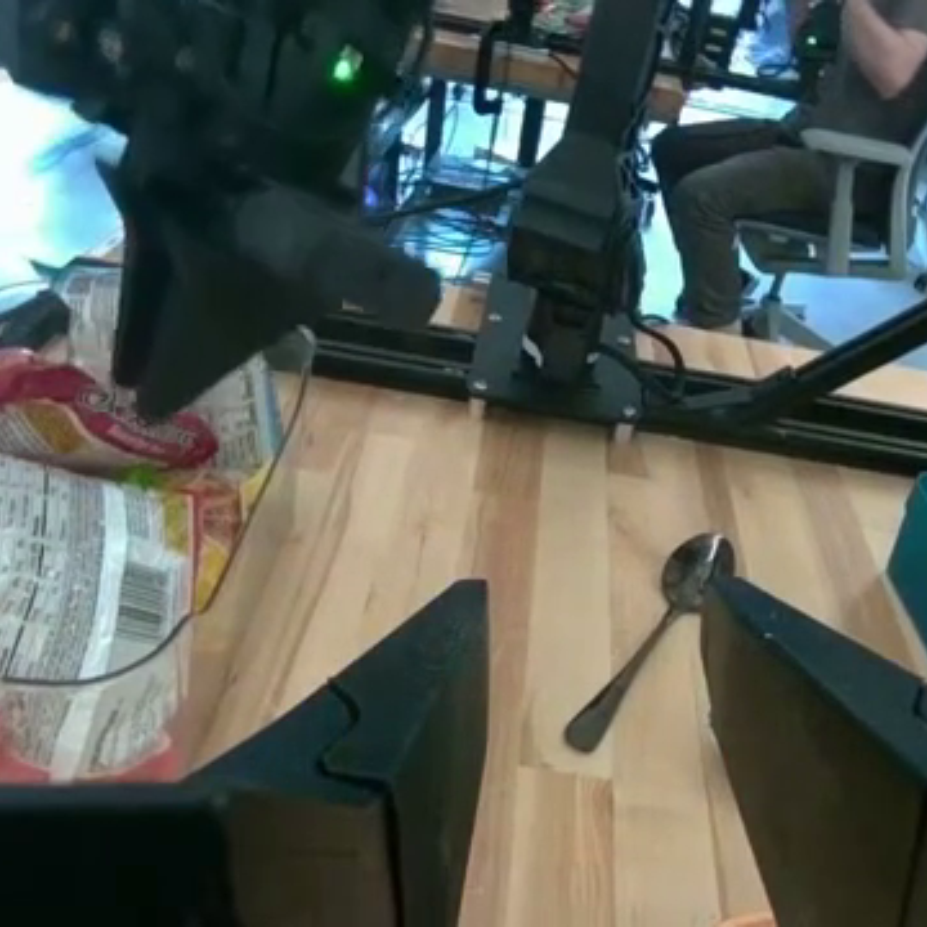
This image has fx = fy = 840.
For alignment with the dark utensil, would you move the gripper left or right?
Right.
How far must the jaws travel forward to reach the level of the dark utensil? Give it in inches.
13.7 inches.
